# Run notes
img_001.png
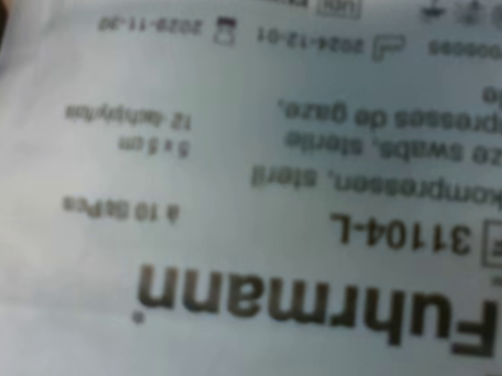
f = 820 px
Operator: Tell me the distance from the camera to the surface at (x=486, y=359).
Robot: The scene depth at the surface at (x=486, y=359) is 0.07 m.
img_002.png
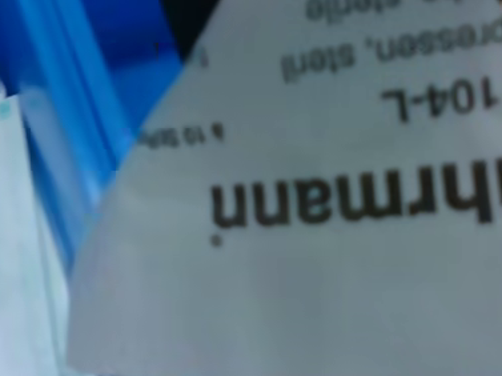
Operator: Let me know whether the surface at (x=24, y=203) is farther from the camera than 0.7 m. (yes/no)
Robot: No.
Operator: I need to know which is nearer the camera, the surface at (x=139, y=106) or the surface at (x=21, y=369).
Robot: When the surface at (x=139, y=106) and the surface at (x=21, y=369) are compared by distance to the camera, the closer is the surface at (x=21, y=369).
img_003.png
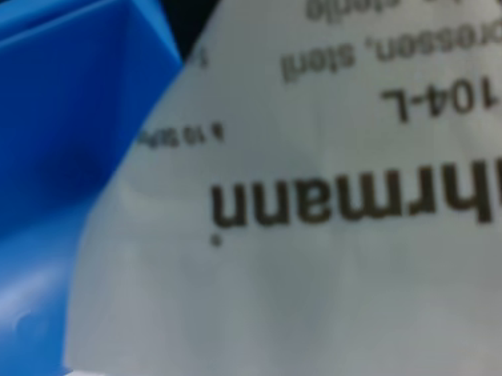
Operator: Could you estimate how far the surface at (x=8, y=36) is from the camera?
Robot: The camera is separated from the surface at (x=8, y=36) by 0.27 m.
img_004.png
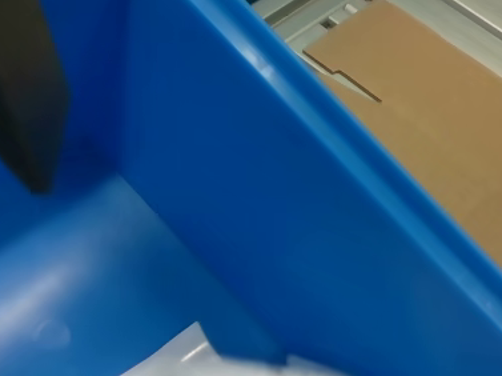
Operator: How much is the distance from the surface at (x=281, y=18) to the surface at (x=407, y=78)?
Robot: As the crow flies, the surface at (x=281, y=18) to the surface at (x=407, y=78) is 0.08 m.
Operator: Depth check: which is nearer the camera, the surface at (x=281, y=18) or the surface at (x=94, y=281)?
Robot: Comparing the surface at (x=281, y=18) and the surface at (x=94, y=281), the smaller distance from the camera belongs to the surface at (x=94, y=281).
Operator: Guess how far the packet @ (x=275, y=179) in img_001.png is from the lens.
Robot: In camera coordinates, the packet @ (x=275, y=179) in img_001.png has a depth of 0.08 m.
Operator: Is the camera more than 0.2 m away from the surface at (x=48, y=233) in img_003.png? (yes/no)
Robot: Yes.
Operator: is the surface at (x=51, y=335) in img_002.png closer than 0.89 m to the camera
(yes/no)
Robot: Yes.
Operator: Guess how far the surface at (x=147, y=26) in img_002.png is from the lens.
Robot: The distance between the lens and the surface at (x=147, y=26) in img_002.png is 0.45 m.
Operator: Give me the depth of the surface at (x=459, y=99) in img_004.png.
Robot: The photo places the surface at (x=459, y=99) in img_004.png at a depth of 0.46 m.
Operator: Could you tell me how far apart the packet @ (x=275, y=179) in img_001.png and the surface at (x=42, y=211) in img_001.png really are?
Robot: The Euclidean distance from the packet @ (x=275, y=179) in img_001.png to the surface at (x=42, y=211) in img_001.png measures 0.02 m.
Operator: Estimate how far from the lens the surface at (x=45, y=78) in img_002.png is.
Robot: The surface at (x=45, y=78) in img_002.png appears at a camera distance of 0.33 m.
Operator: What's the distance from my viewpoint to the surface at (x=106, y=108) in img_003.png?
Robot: The camera sees the surface at (x=106, y=108) in img_003.png at a depth of 0.34 m.
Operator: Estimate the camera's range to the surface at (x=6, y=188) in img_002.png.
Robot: The surface at (x=6, y=188) in img_002.png has a depth from the camera of 0.41 m.
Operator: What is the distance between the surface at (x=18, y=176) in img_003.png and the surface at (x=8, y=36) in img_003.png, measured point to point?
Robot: The surface at (x=8, y=36) in img_003.png lies at a distance from the surface at (x=18, y=176) in img_003.png of about 0.09 m.
